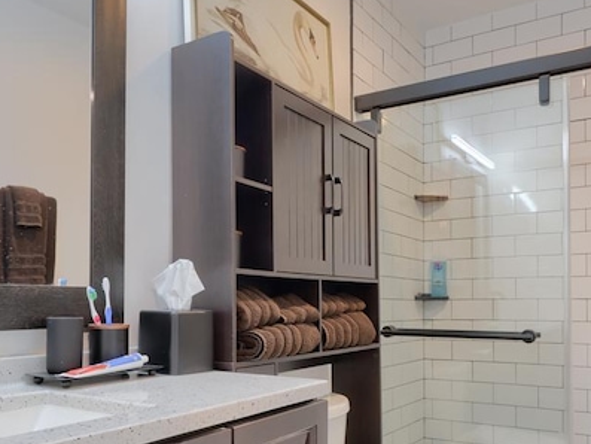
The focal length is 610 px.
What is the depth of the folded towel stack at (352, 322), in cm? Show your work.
Edges: (343, 293), (343, 349)
True size ≈ 19.9 cm
Size in pixels = 349 - 293 = 56 px
Distance from the camera = focal length · true size / size in pixels = 610 · 19.9 / 56 = 216.8 cm
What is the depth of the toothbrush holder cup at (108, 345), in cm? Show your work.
Edges: (102, 322), (102, 363)
True size ≈ 9.3 cm
Size in pixels = 363 - 322 = 41 px
Distance from the camera = focal length · true size / size in pixels = 610 · 9.3 / 41 = 138.4 cm
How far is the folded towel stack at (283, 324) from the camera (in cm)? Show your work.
Edges: (236, 324), (319, 324)
True size ≈ 23.8 cm
Size in pixels = 319 - 236 = 83 px
Distance from the camera = focal length · true size / size in pixels = 610 · 23.8 / 83 = 174.9 cm
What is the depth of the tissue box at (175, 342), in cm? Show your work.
Edges: (137, 340), (213, 340)
True size ≈ 18.6 cm
Size in pixels = 213 - 137 = 76 px
Distance from the camera = focal length · true size / size in pixels = 610 · 18.6 / 76 = 149.3 cm
